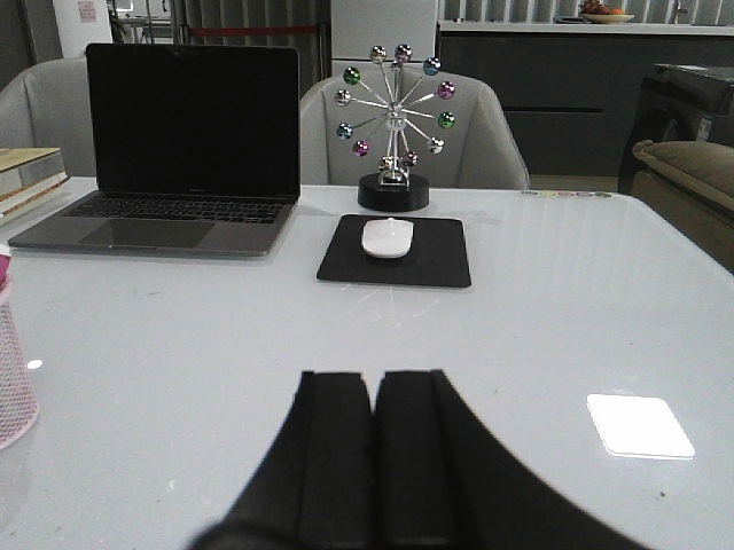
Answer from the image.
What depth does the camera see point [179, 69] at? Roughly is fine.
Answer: about 793mm
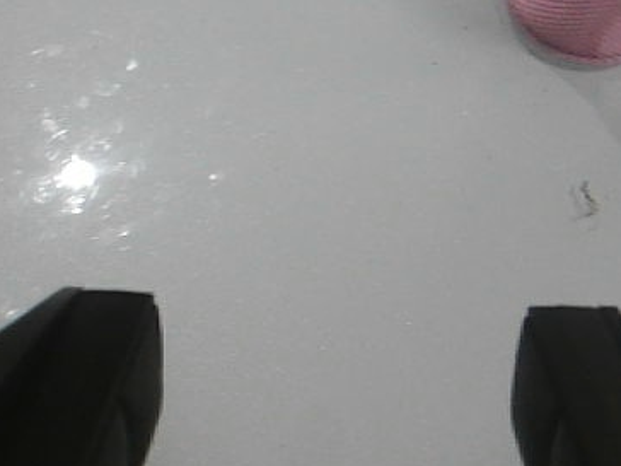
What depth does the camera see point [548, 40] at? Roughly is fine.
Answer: about 390mm
